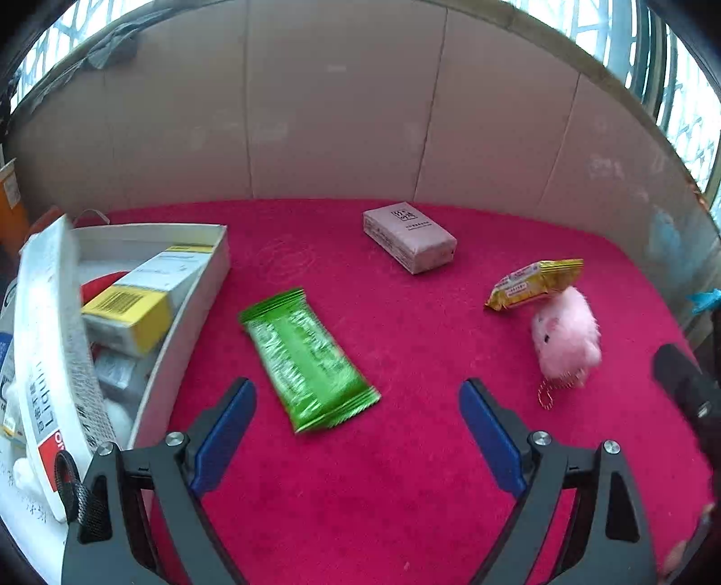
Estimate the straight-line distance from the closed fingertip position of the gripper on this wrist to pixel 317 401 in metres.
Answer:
0.025

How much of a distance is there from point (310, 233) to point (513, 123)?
266 millimetres

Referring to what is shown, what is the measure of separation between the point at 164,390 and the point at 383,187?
28.7 centimetres

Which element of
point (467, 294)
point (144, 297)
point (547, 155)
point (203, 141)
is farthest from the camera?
point (547, 155)

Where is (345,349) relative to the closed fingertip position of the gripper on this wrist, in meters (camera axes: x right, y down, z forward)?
(-0.006, -0.006, 0.037)

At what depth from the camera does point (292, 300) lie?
0.583 ft

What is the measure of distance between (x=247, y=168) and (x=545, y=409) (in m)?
0.353

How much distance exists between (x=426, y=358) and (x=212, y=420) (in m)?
0.128

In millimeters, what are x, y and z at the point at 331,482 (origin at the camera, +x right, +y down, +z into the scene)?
(-12, 88, 114)

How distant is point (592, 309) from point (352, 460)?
273 mm

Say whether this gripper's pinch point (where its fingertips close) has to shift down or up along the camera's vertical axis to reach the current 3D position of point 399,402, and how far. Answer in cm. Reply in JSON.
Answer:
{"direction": "down", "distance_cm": 2.1}

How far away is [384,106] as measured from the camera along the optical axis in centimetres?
22.8

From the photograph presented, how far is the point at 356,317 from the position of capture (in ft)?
0.607

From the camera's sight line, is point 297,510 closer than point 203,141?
Yes

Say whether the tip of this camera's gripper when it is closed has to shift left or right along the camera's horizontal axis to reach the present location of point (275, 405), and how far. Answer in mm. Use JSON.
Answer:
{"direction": "left", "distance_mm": 44}

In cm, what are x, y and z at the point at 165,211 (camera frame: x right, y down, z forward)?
(-23.6, -11.3, 27.0)

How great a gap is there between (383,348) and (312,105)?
0.783 feet

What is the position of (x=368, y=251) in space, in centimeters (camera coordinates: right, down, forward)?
(1.0, -4.4, 23.3)

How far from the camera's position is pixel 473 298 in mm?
206

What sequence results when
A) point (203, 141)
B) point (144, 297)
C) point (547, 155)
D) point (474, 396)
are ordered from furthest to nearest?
point (547, 155) → point (203, 141) → point (144, 297) → point (474, 396)

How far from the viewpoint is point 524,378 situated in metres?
0.159

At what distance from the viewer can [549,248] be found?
0.276 metres

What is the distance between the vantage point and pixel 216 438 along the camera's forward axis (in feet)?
0.236

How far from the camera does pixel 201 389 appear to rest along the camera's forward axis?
13.9 cm

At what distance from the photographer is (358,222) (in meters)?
0.265

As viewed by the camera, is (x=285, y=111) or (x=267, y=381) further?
(x=285, y=111)

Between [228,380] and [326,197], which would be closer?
[228,380]
